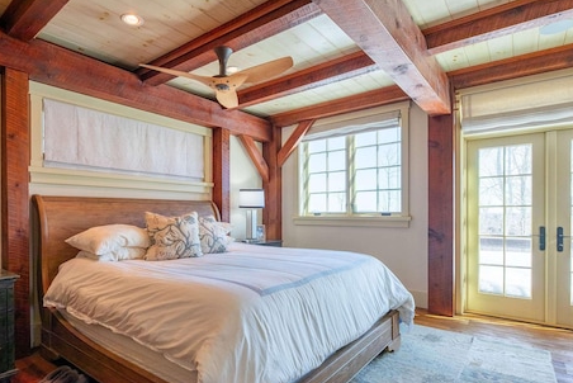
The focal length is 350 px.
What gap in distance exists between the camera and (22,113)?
8.62 feet

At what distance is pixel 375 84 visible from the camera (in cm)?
427

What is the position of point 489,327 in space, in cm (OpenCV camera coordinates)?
(198, 136, 361)

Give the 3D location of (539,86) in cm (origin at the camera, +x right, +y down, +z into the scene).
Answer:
(240, -99, 374)

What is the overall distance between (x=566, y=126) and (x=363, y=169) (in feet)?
6.62

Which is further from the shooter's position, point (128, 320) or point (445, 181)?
point (445, 181)

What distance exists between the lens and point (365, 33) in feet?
7.70

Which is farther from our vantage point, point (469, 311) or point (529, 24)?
point (469, 311)

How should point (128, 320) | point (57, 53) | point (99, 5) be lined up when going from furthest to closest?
point (57, 53)
point (99, 5)
point (128, 320)

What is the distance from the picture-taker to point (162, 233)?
2.84m

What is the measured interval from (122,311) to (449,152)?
12.0ft

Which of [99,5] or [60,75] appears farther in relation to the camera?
[60,75]

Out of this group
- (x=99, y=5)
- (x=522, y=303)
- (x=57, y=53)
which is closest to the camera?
(x=99, y=5)

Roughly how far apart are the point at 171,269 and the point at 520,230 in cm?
363

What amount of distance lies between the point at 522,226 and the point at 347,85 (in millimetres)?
2393

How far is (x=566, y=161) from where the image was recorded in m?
3.79

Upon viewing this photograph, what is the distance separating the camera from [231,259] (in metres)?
2.70

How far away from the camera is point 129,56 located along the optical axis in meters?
3.18

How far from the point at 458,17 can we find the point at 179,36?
216 centimetres

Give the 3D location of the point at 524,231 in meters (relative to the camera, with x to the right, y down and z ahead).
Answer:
(2.45, 0.44, 3.94)

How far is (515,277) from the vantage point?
3961 millimetres

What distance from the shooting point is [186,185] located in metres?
4.15

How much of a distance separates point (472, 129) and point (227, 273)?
327 centimetres
